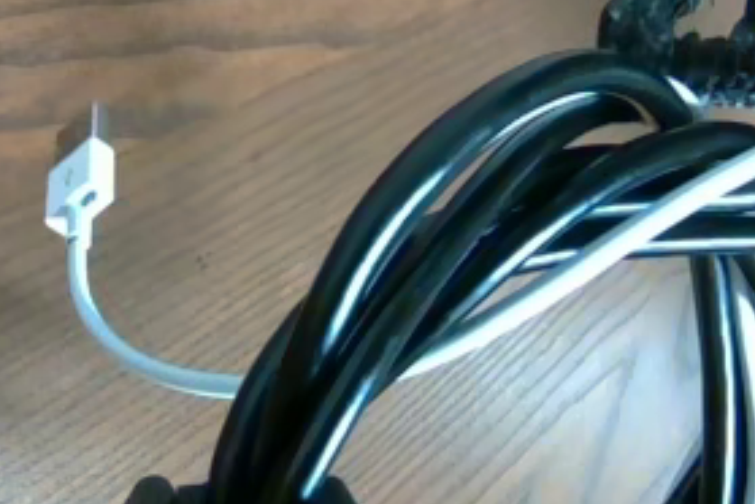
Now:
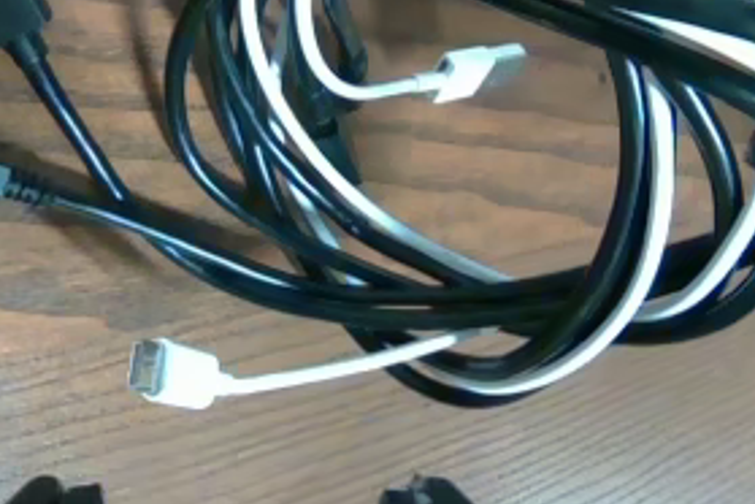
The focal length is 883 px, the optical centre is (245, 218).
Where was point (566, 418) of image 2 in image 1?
hidden
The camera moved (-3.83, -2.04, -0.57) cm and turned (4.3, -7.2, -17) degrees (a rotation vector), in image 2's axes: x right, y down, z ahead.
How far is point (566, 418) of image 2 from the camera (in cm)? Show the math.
Match in image 1: hidden, so can't triangulate
Depth ≈ 28.6 cm
